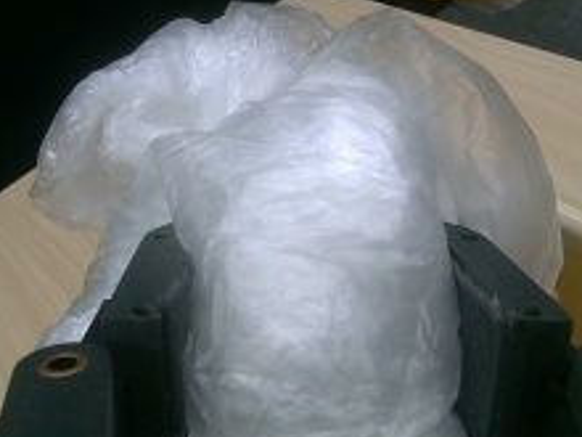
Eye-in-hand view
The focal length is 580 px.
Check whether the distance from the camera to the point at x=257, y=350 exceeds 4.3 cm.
Yes.
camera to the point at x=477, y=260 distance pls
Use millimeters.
89 mm.
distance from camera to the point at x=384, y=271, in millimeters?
85 mm.
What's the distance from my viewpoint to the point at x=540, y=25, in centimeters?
154.0 cm.
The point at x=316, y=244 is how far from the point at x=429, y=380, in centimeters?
2.5 cm.
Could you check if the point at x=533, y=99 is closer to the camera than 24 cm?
No.
